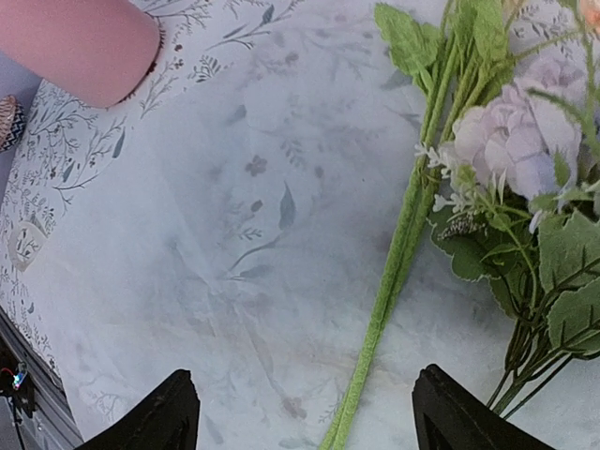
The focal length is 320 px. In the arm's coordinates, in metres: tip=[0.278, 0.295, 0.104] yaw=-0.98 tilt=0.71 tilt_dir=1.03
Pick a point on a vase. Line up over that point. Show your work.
Vase: pixel (92, 47)
Going straight down, the gripper lands at: (358, 338)
Error right in the picture ≈ -0.207 m
Error up in the picture ≈ 0.240 m
Picture right, in the arm's axes = (cos(yaw), sin(yaw)) = (cos(-0.98), sin(-0.98)) = (0.557, -0.830)
Picture up, in the arm's axes = (-sin(yaw), cos(yaw)) = (0.830, 0.557)
Move = error right * picture right + error up * picture up = -0.207 * (0.557, -0.830) + 0.240 * (0.830, 0.557) = (0.084, 0.305) m
Goal = tip + move = (0.278, 0.295) + (0.084, 0.305) = (0.362, 0.600) m
Length of the move = sqrt(0.084^2 + 0.305^2) = 0.316 m
Lined up before the move (within 0.02 m)? 0.316 >= 0.02, so no
